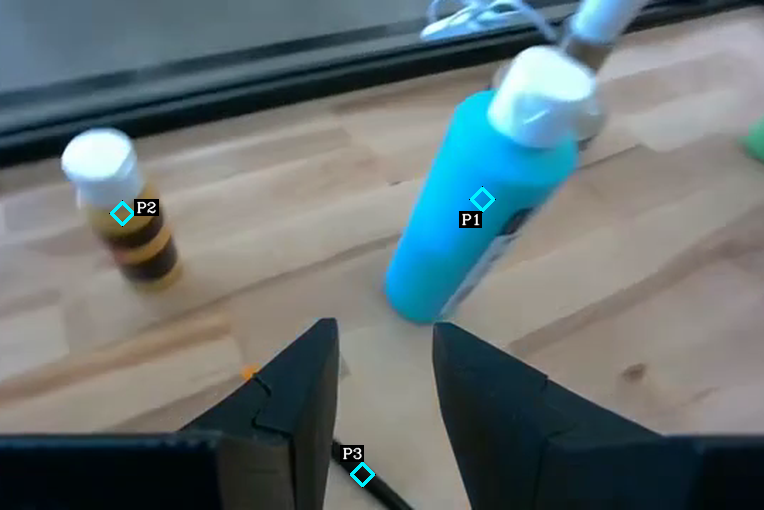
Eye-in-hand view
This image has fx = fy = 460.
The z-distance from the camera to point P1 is 17.2 cm.
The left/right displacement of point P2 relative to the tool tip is 10.9 cm to the left.
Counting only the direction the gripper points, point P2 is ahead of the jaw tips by 9.9 cm.
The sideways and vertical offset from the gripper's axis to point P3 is 0.1 cm to the left and 12.4 cm down.
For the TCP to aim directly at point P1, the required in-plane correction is 4.2 cm to the right and 1.8 cm up.
